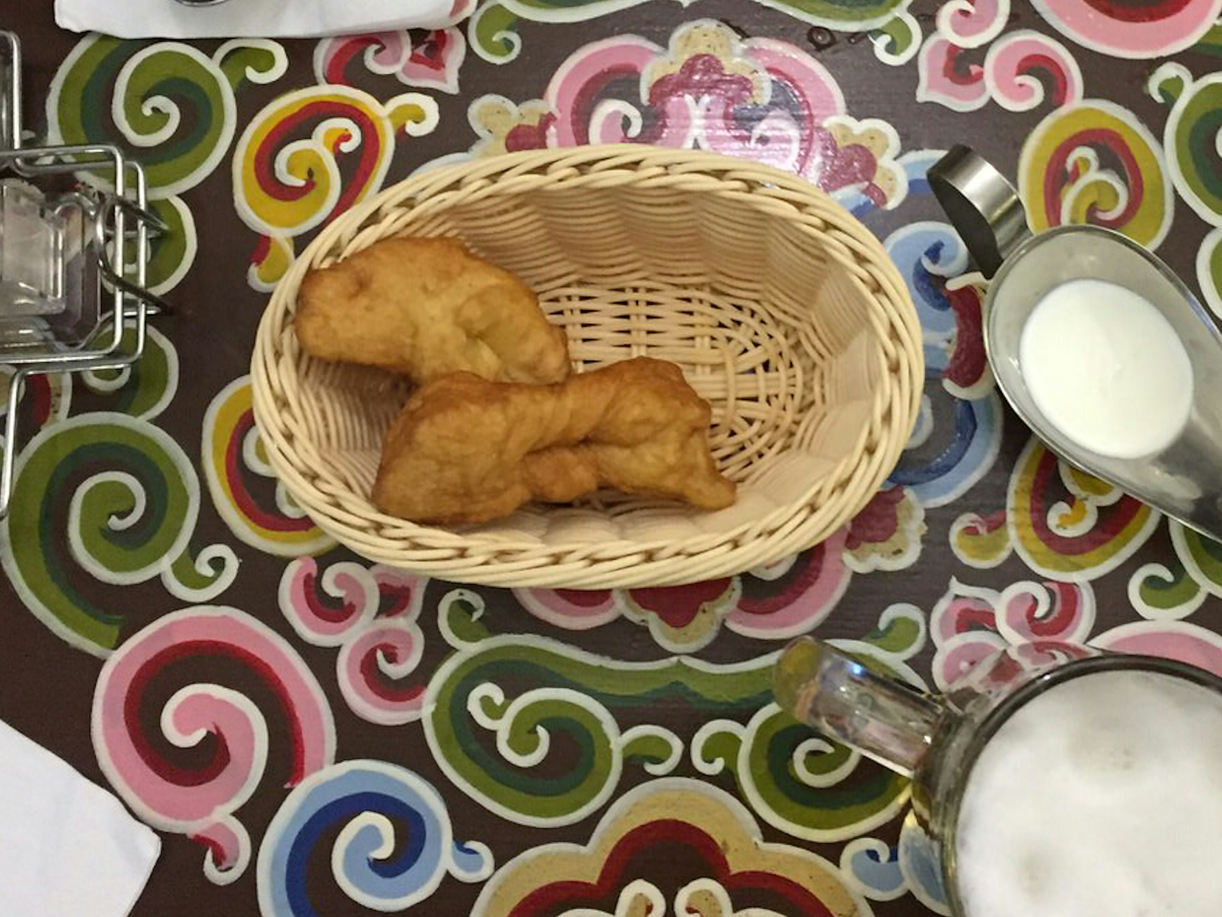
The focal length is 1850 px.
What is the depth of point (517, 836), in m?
0.593
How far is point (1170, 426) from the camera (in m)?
0.611
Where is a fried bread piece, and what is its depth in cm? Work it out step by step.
Pixel: (548, 443)
Edge pixels: (382, 461), (705, 430)
Size in the image = √((705 − 382)² + (461 − 430)²) = 324 px
Real size ≈ 10.3 cm
Depth = focal length × real size / size in the image = 1850 × 10.3 / 324 = 58.8 cm
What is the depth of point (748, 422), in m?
0.644
